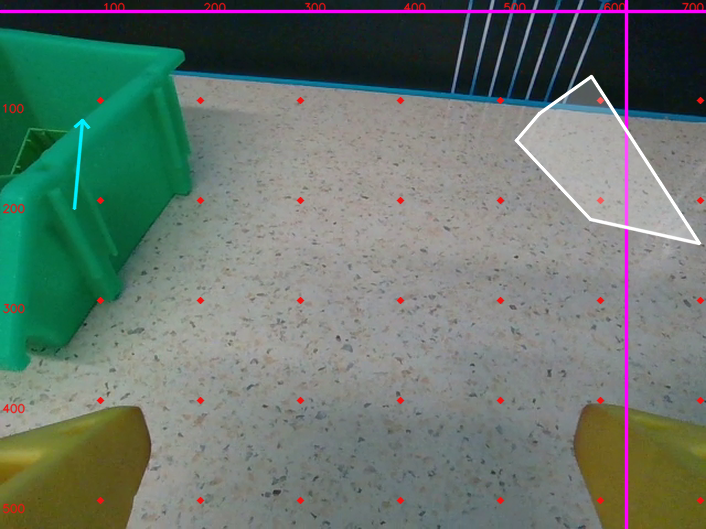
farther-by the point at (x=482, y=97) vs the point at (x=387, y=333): 21.1 centimeters
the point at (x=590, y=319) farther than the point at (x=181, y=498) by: 6.7 centimeters
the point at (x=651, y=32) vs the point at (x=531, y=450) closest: the point at (x=531, y=450)
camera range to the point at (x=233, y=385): 18.9 centimeters
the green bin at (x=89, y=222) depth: 18.6 centimeters
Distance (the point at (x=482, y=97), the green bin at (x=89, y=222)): 36.9 centimeters
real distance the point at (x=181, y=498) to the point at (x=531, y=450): 13.7 centimeters
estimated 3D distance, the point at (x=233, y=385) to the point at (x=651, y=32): 44.9 centimeters
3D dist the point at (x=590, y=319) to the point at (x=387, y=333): 10.8 centimeters
